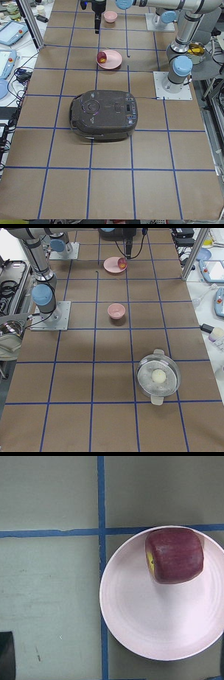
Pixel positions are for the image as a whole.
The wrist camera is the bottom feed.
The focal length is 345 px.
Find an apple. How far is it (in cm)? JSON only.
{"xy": [174, 555], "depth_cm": 43.0}
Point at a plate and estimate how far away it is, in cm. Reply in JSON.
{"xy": [167, 617], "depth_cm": 52.3}
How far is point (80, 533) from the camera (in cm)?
50.6
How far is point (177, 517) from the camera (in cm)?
50.2
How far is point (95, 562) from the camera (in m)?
0.513
